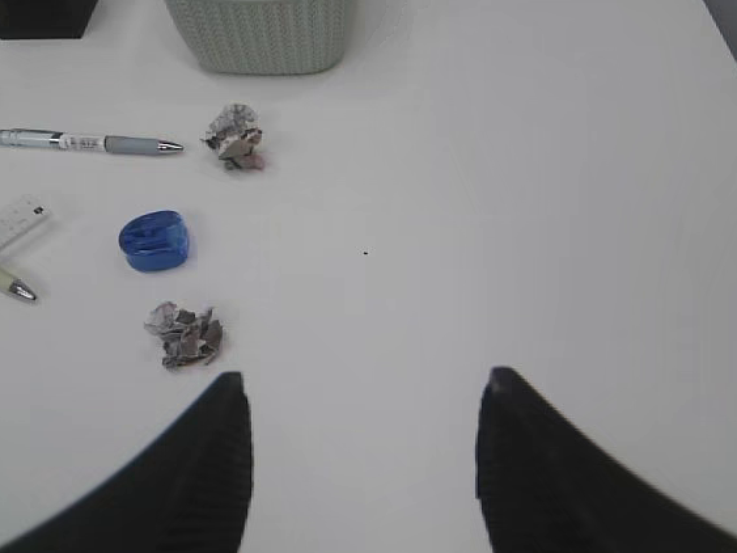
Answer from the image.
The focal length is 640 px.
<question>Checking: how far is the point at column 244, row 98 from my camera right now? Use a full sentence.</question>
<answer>The depth of the point at column 244, row 98 is 20.1 in.</answer>
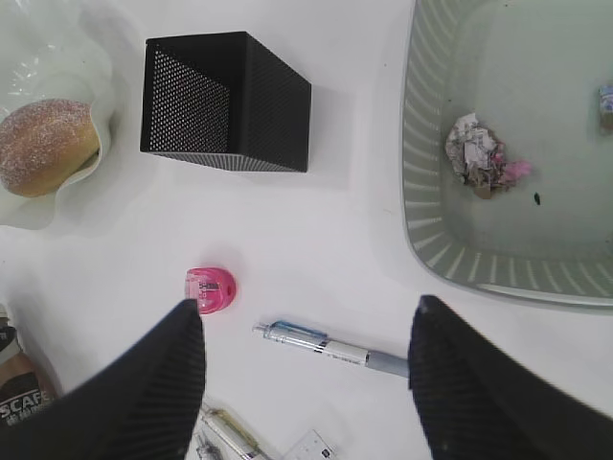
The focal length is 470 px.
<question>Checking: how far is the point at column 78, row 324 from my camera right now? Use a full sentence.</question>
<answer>The depth of the point at column 78, row 324 is 18.1 in.</answer>
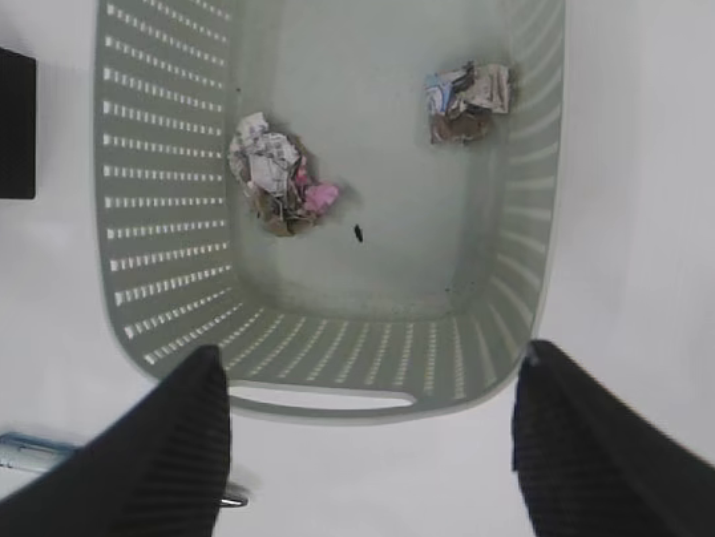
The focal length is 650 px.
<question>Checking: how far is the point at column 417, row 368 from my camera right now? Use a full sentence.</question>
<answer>The depth of the point at column 417, row 368 is 9.9 in.</answer>
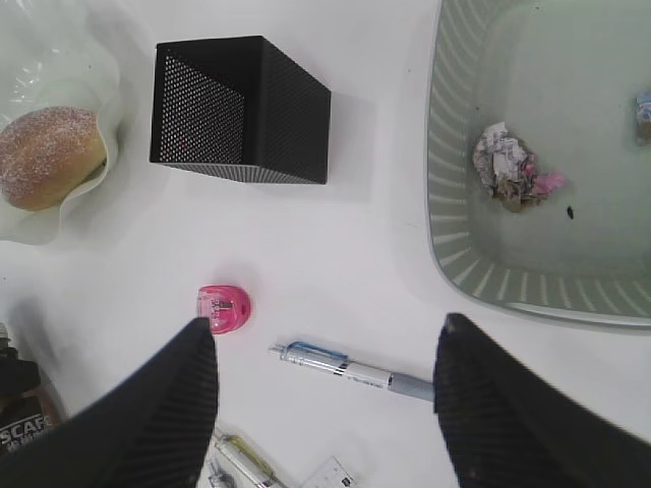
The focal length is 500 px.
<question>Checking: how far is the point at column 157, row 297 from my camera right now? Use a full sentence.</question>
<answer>The depth of the point at column 157, row 297 is 17.0 in.</answer>
